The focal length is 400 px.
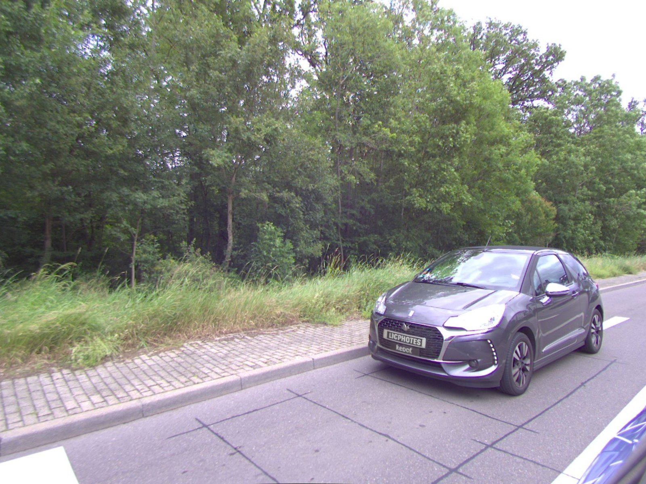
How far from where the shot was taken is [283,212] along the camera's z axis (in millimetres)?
11829

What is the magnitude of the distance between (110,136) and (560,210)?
29548 mm

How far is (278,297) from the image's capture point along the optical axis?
6.58 m

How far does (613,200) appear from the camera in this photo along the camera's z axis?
30779 mm

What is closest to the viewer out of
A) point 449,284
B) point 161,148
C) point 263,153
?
point 449,284

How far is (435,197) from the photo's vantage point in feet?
55.9

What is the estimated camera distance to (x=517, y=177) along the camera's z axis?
19.6 meters

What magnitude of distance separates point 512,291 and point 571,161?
96.6 ft

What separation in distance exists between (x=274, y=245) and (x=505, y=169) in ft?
43.0

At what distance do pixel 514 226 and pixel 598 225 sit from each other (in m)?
11.7

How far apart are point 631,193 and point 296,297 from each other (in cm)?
3213

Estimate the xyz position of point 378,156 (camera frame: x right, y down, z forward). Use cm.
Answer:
(271, -407, 1986)

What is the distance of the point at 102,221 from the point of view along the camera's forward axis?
578 inches

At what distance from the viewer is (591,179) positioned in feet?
111

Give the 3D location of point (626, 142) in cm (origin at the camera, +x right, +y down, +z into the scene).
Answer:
(2195, -697, 3004)

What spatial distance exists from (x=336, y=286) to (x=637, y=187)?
3545 cm

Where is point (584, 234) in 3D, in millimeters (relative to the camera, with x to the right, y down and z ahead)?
(18022, -522, 28581)

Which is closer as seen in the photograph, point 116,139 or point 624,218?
point 116,139

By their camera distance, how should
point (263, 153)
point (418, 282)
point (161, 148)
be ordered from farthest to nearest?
point (263, 153)
point (161, 148)
point (418, 282)

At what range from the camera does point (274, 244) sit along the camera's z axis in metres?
11.4

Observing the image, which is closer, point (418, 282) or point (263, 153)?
point (418, 282)

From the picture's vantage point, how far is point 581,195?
3048 centimetres

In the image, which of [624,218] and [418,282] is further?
[624,218]
